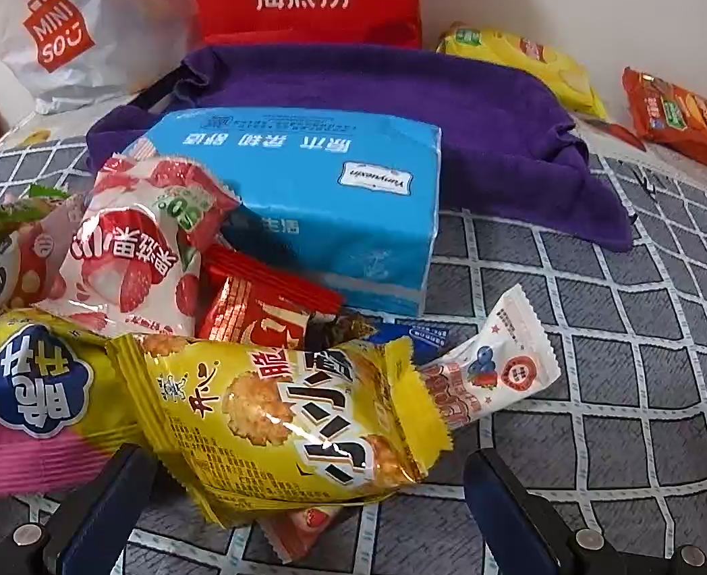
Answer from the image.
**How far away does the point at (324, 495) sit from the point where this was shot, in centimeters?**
About 8.3 centimeters.

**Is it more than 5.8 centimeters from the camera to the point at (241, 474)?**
Yep.

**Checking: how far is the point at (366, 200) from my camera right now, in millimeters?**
About 150 millimeters.

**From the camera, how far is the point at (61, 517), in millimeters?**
About 60 millimeters.

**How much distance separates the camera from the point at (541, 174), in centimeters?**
About 21.0 centimeters.

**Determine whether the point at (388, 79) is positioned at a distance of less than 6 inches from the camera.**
Nope.

